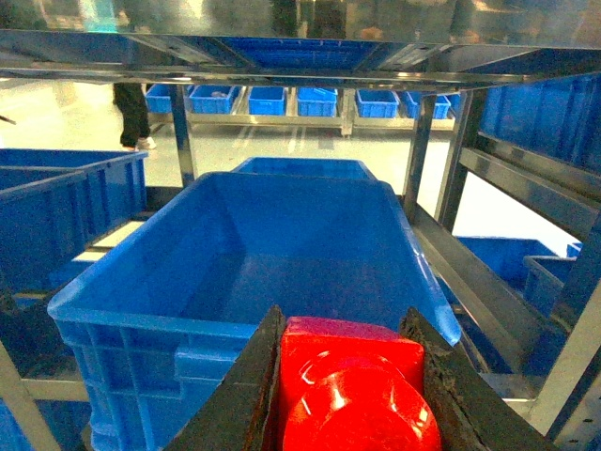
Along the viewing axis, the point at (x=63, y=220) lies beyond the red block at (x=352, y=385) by 0.66m.
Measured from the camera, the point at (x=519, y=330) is 0.53m away.
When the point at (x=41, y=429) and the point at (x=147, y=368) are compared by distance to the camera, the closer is the point at (x=147, y=368).
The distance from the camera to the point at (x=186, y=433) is 0.06m.
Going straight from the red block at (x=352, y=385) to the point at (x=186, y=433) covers 0.03m.
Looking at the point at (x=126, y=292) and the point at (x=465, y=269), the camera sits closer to the point at (x=126, y=292).
